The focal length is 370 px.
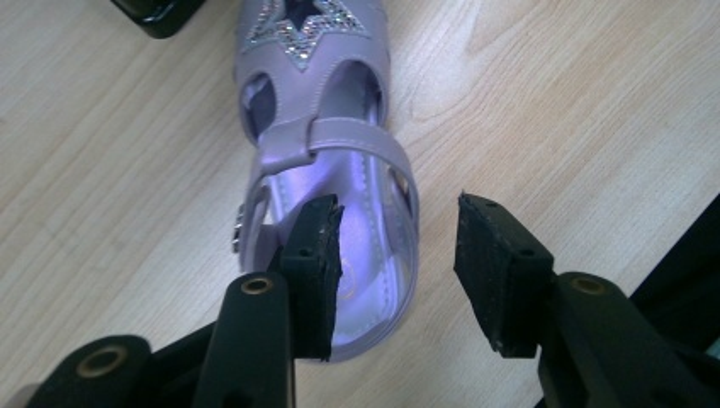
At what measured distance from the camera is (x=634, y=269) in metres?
0.166

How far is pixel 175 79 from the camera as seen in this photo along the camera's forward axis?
0.619 ft

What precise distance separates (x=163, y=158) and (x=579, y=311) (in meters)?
0.190

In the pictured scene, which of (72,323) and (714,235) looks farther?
(72,323)

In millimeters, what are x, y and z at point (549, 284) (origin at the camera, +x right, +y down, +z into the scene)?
(38, 16, 73)

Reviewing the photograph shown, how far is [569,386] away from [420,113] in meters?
0.138

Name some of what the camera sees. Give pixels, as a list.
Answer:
- lilac sandal [340,170]

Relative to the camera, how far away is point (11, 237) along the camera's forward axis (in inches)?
7.48

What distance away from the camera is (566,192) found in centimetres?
17.1

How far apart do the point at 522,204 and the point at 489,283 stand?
0.102 metres

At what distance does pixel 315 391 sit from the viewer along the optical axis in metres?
0.174

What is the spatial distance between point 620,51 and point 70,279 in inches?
11.60

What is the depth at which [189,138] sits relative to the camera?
0.186 m

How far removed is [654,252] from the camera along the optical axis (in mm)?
166

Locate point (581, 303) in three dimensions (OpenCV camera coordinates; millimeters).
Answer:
(38, 17, 63)

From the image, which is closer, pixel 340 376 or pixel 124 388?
pixel 124 388

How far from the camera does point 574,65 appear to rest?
176 mm

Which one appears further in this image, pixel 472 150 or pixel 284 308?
pixel 472 150
